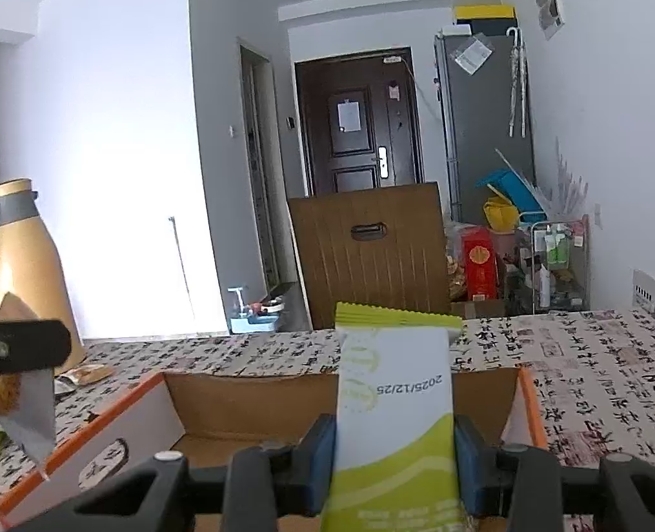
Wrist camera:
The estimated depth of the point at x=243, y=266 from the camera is 3.31m.
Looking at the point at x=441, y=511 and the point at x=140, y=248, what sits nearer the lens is the point at x=441, y=511.
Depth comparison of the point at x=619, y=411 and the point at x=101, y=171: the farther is the point at x=101, y=171.
